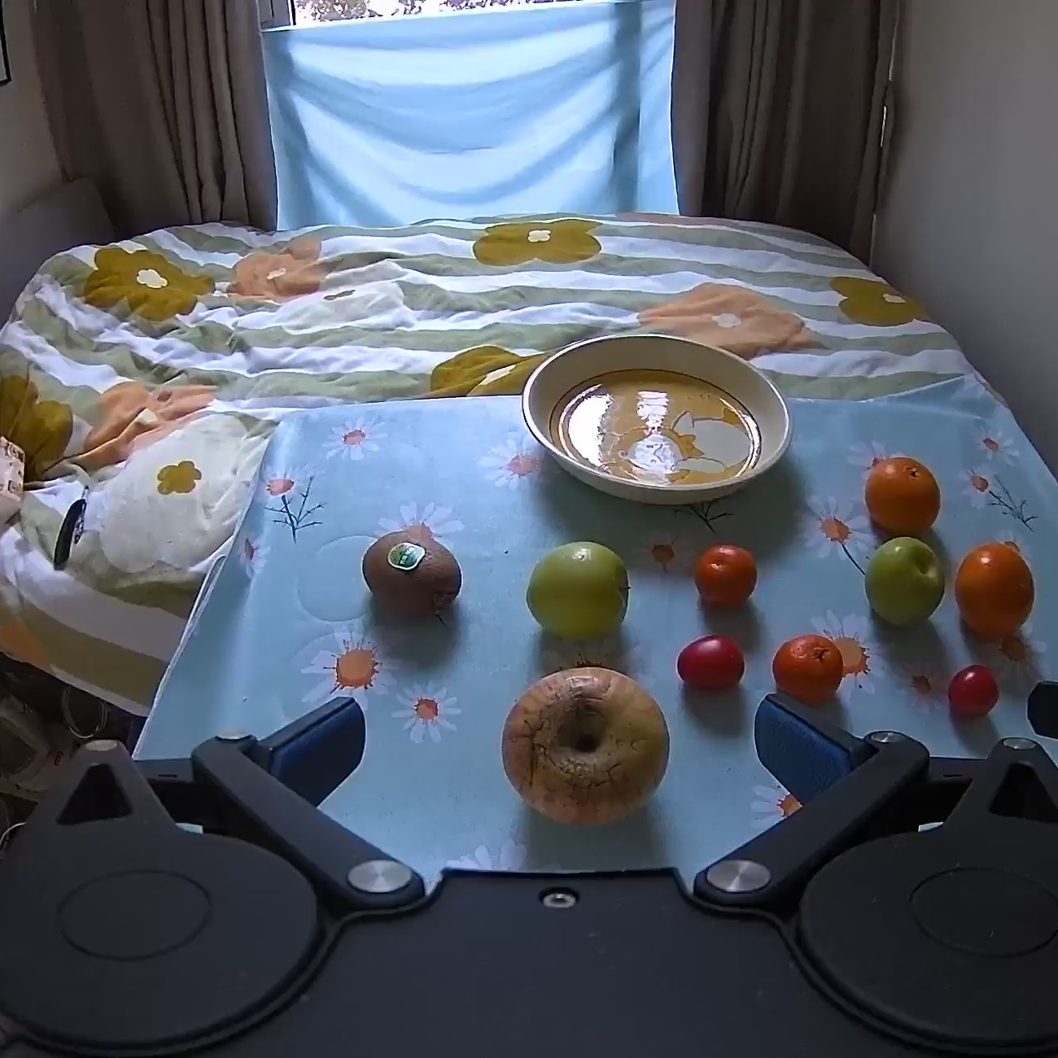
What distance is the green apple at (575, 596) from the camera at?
30.9 cm

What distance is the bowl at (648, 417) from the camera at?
45.8 cm

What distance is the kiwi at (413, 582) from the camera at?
32.8 cm

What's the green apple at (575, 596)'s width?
5.2 cm

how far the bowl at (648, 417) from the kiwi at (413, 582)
23.3 cm

